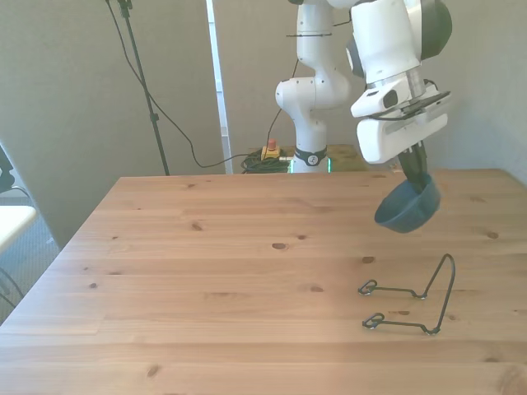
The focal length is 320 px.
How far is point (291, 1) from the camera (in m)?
0.867
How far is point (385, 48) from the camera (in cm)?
49.9
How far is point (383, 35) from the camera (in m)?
0.494
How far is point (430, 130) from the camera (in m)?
0.577
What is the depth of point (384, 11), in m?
0.485
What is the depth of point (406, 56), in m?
0.504
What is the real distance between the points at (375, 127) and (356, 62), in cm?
14.8
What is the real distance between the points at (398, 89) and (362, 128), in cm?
7.8
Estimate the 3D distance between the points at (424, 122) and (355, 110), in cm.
13.6
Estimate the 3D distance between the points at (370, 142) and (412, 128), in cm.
9.2
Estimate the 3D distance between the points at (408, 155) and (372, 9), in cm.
24.0
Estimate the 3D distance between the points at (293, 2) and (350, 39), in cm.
39.3
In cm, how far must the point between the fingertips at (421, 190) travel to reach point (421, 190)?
1.2
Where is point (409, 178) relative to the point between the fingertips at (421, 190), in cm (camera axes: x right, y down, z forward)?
-2.5, -2.2, -0.8
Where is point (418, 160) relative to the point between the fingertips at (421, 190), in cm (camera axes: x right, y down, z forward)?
-1.5, -5.4, -2.2
